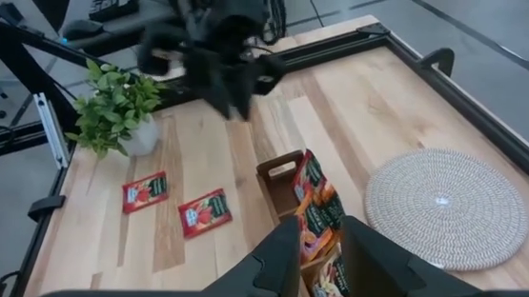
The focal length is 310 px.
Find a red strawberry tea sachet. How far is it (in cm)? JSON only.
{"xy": [204, 213], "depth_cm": 46.9}
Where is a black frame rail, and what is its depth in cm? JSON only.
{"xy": [371, 37], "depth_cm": 72.0}
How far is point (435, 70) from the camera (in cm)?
59.6
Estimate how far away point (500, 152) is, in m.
0.46
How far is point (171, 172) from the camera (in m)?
0.55
